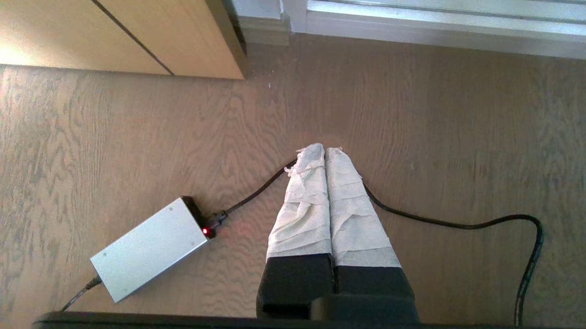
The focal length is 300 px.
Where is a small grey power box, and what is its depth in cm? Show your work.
Pixel: (167, 236)
Edges: (102, 280), (200, 215)
Size in the image = sqrt((200 - 102)^2 + (280 - 215)^2) = 118 px
True size: about 22.0 cm
Depth = focal length * true size / size in the image = 300 * 22.0 / 118 = 55.9 cm
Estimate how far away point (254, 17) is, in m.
0.589
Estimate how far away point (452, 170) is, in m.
0.614
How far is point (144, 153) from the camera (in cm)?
63.6
